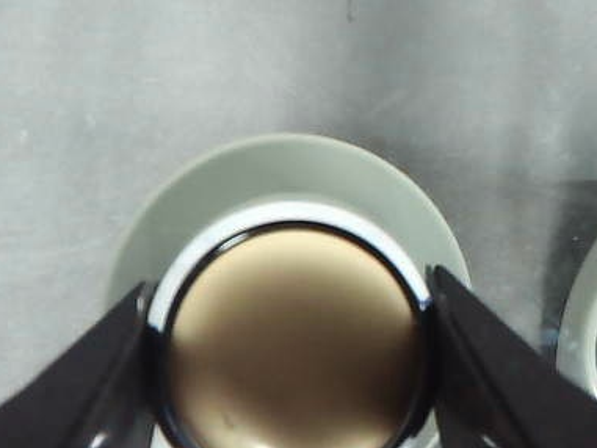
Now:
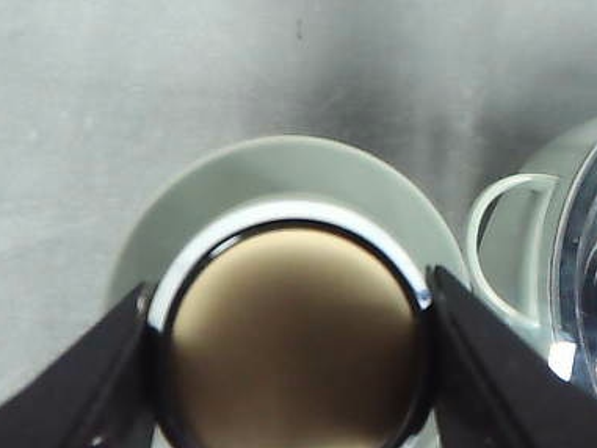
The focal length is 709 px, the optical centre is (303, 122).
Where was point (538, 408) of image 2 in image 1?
on the gripper
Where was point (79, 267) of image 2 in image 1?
[79, 296]
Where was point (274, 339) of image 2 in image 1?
moved
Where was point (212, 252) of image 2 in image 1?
moved
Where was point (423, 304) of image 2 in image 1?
on the gripper
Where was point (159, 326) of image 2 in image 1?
on the gripper
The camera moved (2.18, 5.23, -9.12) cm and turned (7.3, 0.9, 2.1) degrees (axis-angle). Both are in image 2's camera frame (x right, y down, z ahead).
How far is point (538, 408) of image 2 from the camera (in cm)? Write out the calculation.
In image 1: it moves with the camera, so can't triangulate
Depth ≈ 8.1 cm
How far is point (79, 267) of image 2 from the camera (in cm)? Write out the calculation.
In image 1: (79, 296)
Lens distortion: small
With the camera's turn undone = (79, 296) rotated by (-7.3, -0.9, -2.1) degrees = (66, 405)
Disparity in y = 405 − 267 = 138 px
Pixels from centre = 405 − 122 = 283 px
Depth = (focal length × move down − pixels from centre × move ahead) ÷ disparity = (709 × 5.23 − 283 × (-9.12)) ÷ 138 = (3708.07 − (-2580.96)) ÷ 138 = 6289.03 ÷ 138 = 45.6 cm
